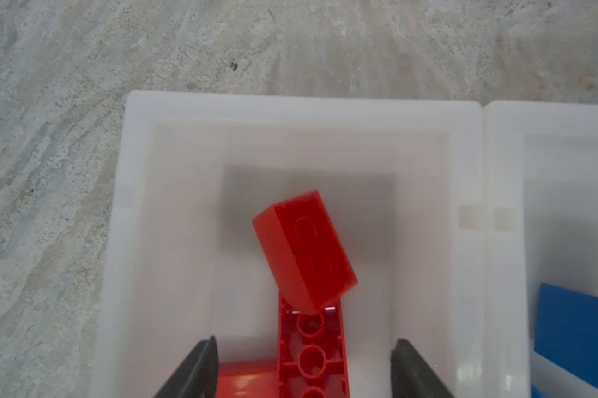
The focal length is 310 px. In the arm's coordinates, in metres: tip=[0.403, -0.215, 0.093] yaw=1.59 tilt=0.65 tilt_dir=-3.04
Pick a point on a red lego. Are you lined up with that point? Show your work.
Red lego: at (303, 249)
Going straight down, the gripper lands at: (311, 319)
Error right in the image ≈ -0.002 m
Error up in the image ≈ 0.027 m
Image right, in the arm's axes = (cos(yaw), sin(yaw)) = (cos(1.59), sin(1.59)) = (-0.019, 1.000)
Image up, in the arm's axes = (-sin(yaw), cos(yaw)) = (-1.000, -0.019)
Move = error right · image right + error up · image up = -0.002 · (-0.019, 1.000) + 0.027 · (-1.000, -0.019) = (-0.027, -0.003) m
Goal = tip + move = (0.403, -0.215) + (-0.027, -0.003) = (0.376, -0.218) m
Distance to move = √((-0.027)² + (-0.003)²) = 0.027 m
Lined up (within 0.02 m)? 0.027 ≥ 0.02, so no
